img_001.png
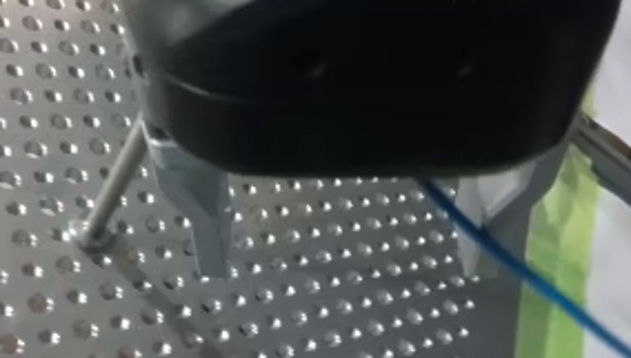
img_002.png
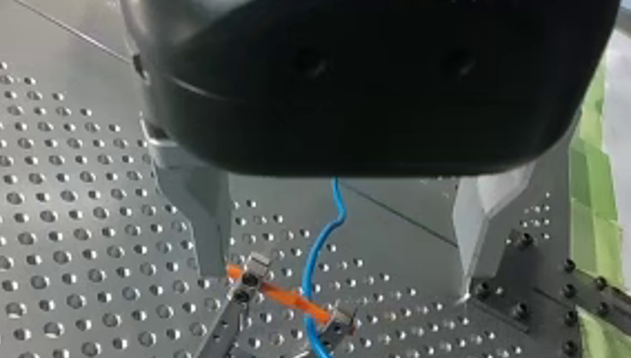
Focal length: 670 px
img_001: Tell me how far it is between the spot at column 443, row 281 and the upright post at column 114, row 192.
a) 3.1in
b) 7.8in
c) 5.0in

b) 7.8in

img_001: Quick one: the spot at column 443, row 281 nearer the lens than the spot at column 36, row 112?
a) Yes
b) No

b) No

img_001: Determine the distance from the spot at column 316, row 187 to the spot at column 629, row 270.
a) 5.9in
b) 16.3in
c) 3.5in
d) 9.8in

d) 9.8in

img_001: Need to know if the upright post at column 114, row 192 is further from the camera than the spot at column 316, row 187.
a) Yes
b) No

b) No

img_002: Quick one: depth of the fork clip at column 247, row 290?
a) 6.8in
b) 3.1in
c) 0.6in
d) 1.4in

a) 6.8in

